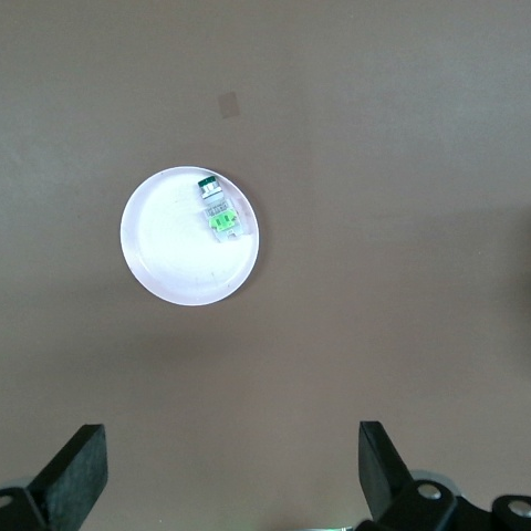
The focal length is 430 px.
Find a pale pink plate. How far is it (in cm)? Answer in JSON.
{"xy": [172, 254], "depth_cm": 58.8}
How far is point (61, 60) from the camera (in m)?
0.55
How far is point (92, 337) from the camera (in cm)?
62.3
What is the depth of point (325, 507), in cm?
65.6
